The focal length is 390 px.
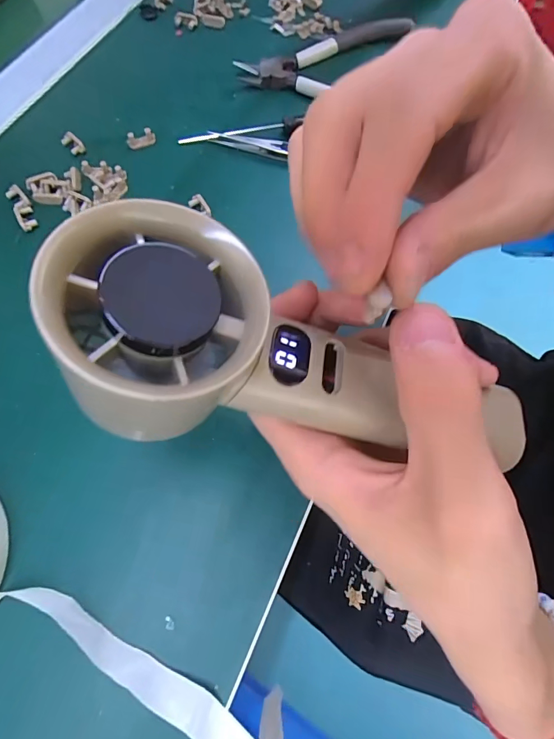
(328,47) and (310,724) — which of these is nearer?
(328,47)

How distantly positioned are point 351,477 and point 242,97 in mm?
300

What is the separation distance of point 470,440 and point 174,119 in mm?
300

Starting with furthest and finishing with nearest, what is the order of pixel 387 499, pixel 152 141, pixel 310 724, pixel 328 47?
pixel 310 724 > pixel 328 47 > pixel 152 141 > pixel 387 499

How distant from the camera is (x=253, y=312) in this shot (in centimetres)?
11.1

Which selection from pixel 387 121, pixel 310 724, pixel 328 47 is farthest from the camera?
pixel 310 724

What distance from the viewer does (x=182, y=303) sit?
10.2cm

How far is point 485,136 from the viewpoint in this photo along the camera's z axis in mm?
117

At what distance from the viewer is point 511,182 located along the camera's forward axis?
118mm

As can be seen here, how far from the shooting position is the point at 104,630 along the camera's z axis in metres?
0.17

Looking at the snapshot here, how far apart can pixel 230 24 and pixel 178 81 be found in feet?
0.27

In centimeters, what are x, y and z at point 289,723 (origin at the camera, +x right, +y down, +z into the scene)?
(2.3, 62.3, 68.5)

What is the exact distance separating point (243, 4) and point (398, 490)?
0.42 metres

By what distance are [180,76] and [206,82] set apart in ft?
0.07

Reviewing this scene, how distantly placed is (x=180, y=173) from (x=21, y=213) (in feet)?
0.36

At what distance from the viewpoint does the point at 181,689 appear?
16.0 centimetres

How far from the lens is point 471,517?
0.329 feet

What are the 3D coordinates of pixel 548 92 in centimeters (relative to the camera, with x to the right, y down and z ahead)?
(7.8, -8.0, 11.1)

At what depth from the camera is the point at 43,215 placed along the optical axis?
0.25m

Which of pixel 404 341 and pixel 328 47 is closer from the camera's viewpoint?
pixel 404 341

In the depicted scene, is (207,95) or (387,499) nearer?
(387,499)

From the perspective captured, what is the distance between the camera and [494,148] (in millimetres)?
118

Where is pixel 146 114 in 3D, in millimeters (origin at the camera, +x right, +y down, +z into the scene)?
(-96, -188, 282)
